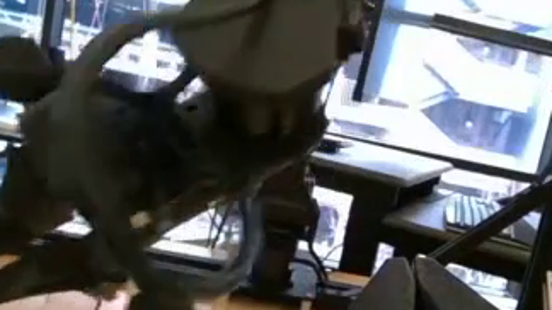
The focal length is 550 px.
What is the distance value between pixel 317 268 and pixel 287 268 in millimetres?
54

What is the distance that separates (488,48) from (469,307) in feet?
8.328

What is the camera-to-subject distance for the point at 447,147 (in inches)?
97.02

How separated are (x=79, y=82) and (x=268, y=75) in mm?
109

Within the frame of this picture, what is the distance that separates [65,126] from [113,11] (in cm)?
240.8

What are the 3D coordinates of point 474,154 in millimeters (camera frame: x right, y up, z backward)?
(918, 6, -2456)

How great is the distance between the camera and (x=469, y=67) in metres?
2.409

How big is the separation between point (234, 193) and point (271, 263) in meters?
0.411

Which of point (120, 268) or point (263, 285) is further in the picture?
point (263, 285)

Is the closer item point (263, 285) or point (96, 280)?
point (96, 280)

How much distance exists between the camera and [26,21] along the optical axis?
8.562 feet

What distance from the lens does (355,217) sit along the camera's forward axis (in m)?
1.234

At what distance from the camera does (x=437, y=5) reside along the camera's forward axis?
239.9cm

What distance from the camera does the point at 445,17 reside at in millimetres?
2392

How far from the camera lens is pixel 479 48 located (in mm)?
2394

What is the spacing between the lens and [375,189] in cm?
122.0

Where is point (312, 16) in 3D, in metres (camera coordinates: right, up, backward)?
(0.018, 0.065, -0.261)

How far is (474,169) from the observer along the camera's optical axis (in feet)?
7.964

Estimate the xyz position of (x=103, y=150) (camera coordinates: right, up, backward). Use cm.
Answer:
(-8.8, 0.2, -30.1)
